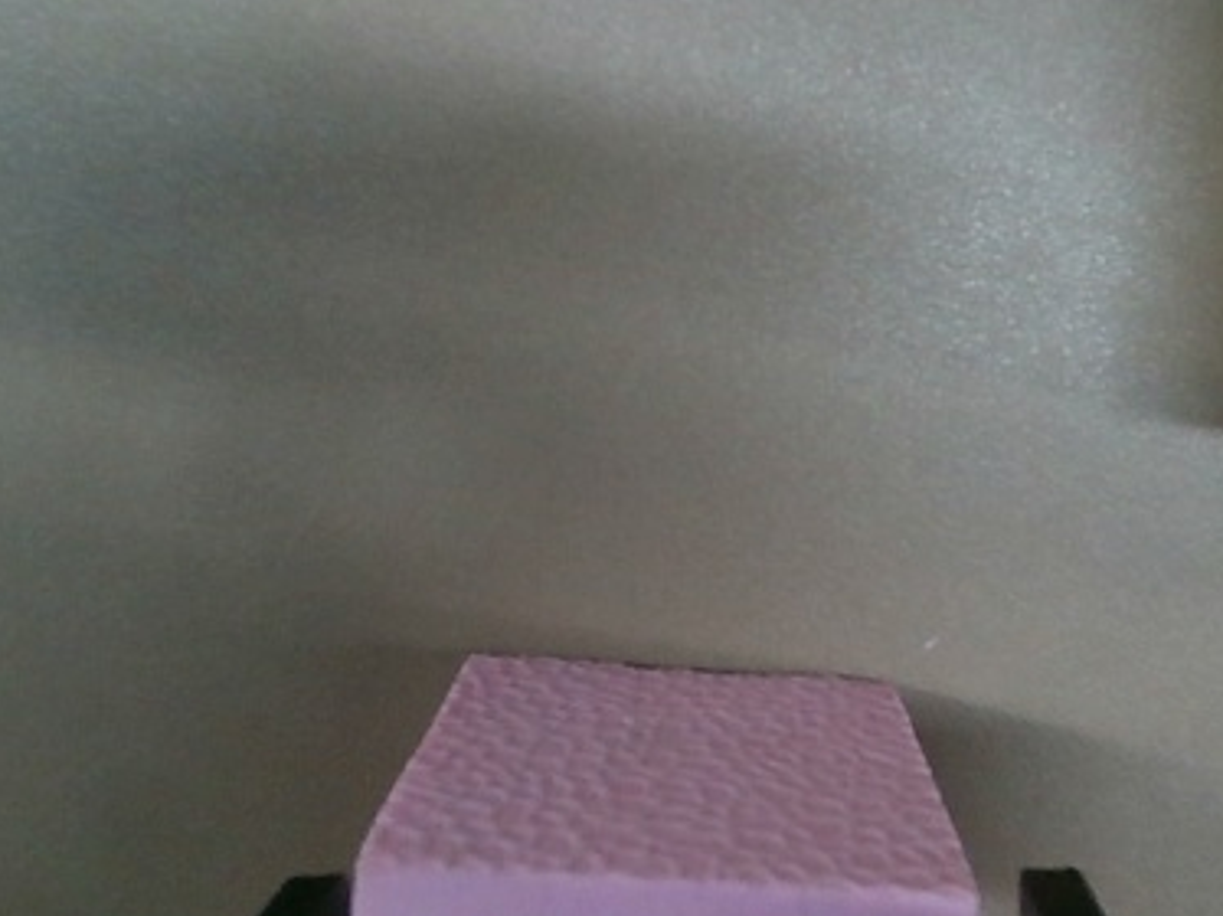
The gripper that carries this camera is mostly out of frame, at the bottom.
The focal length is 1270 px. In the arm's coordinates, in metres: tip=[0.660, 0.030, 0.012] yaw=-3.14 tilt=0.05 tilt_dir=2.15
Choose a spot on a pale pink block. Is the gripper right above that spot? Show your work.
Pale pink block: at (658, 881)
Spot straight below the gripper: (689, 901)
Gap right in the picture ≈ -0.001 m
Gap up in the picture ≈ 0.026 m
Picture right, in the arm's axes = (cos(yaw), sin(yaw)) = (cos(-3.14), sin(-3.14)) = (-1.000, -0.002)
Picture up, in the arm's axes = (-sin(yaw), cos(yaw)) = (0.002, -1.000)
Move = gap right × picture right + gap up × picture up = -0.001 × (-1.000, -0.002) + 0.026 × (0.002, -1.000) = (0.001, -0.026) m
New position = tip + move = (0.660, 0.030) + (0.001, -0.026) = (0.661, 0.004) m
Distance to move = √(0.001² + (-0.026)²) = 0.026 m
Lined up (within 0.02 m)? 0.026 ≥ 0.02, so no
